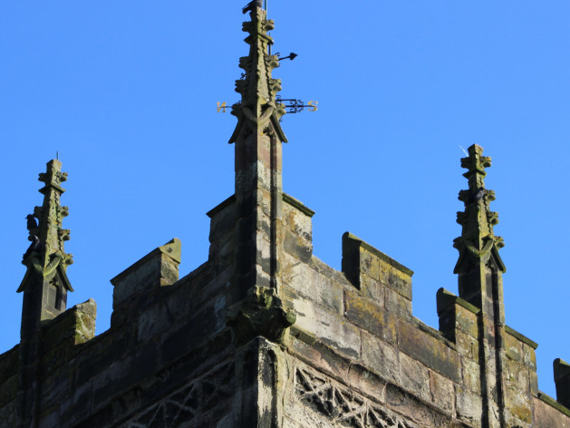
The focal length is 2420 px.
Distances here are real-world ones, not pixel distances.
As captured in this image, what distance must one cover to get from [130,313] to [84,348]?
2.18ft

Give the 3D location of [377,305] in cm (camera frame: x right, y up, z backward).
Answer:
(93, -91, -2427)

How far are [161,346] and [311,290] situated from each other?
1.60 meters

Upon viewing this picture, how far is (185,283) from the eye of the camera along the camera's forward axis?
24.0 metres

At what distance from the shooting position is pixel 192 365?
2332 cm

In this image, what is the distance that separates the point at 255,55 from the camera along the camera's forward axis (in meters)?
24.6

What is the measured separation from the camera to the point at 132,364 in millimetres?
24124

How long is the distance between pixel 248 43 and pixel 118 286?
2.86m

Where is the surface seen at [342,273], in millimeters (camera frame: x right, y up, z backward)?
(570, -593, -24188)

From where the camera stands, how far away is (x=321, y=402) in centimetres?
2292

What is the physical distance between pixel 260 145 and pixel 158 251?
1689 millimetres

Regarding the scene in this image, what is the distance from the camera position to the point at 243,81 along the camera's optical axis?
24.5m

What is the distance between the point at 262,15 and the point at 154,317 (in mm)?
3311

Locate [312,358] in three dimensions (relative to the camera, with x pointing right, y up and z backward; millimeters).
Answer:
(259, -1379, -23080)

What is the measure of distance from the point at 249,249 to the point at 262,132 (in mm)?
1353

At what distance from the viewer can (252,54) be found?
2462 centimetres

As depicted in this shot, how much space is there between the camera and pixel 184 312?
78.2 feet

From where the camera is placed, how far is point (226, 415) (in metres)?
22.5
